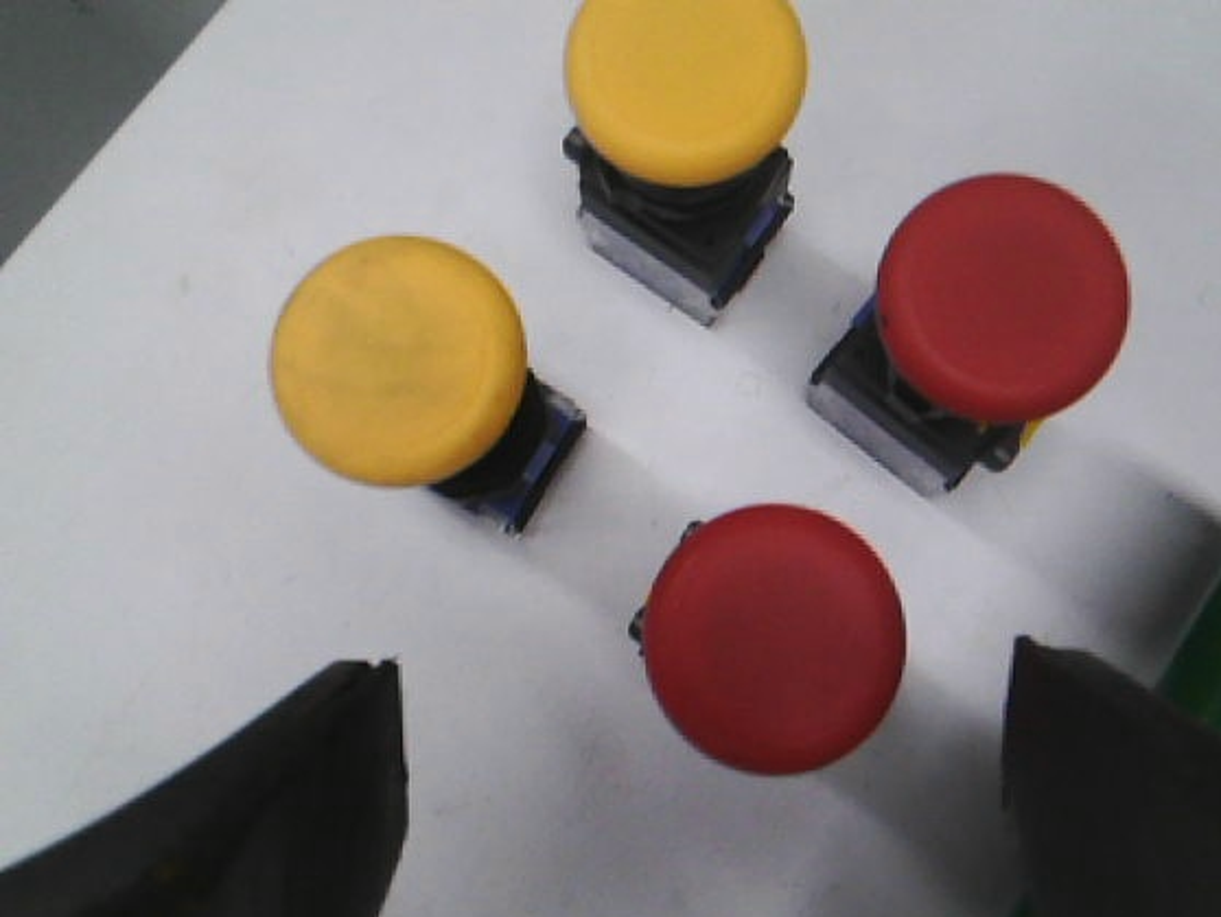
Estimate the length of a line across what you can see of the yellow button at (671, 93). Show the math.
Physical size ≈ 3.6 cm
Opposite edges: (570, 93), (801, 93)
Size in the image = 801 − 570 = 231 px
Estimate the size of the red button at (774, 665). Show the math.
Physical size ≈ 3.8 cm
Opposite edges: (774, 506), (774, 773)
Size in the image = 773 − 506 = 267 px
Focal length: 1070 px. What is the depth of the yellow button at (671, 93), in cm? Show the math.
Distance from the camera = focal length × physical size ÷ size in the image = 1070 × 3.6 ÷ 231 = 16.7 cm
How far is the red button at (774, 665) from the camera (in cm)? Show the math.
Distance from the camera = focal length × physical size ÷ size in the image = 1070 × 3.8 ÷ 267 = 15.2 cm
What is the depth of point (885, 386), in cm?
19.5
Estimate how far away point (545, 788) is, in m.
0.22
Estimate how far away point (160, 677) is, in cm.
22.6
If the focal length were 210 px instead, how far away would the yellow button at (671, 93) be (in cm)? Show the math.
Distance from the camera = focal length × physical size ÷ size in the image = 210 × 3.6 ÷ 231 = 3.3 cm
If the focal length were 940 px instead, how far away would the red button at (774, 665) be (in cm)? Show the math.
Distance from the camera = focal length × physical size ÷ size in the image = 940 × 3.8 ÷ 267 = 13.4 cm
